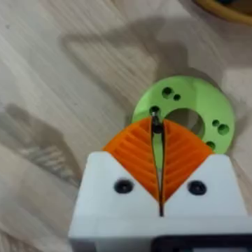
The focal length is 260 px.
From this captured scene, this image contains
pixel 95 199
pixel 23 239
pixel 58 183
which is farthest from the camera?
pixel 23 239

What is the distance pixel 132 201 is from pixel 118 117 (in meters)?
0.124

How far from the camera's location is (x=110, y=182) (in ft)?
0.452

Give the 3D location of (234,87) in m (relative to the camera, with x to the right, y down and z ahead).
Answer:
(0.095, -0.034, 0.217)

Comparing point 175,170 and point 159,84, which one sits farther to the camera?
point 159,84

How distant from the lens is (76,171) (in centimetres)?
26.4

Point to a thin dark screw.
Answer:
[155,125]

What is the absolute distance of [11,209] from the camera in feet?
0.948

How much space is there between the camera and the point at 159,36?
21.2 cm

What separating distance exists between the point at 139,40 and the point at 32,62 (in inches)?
3.78

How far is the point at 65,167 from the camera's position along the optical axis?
0.868 ft

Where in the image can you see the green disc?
(186, 123)

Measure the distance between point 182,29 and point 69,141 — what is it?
0.147 metres

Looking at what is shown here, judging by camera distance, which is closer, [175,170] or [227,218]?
[227,218]

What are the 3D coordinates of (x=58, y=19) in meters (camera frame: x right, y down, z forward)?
(-0.056, -0.089, 0.219)

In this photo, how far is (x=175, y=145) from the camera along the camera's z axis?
16.5cm

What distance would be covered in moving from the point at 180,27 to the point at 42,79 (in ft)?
0.425

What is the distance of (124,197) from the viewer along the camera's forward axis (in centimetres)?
12.8

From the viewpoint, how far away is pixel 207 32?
0.675 feet
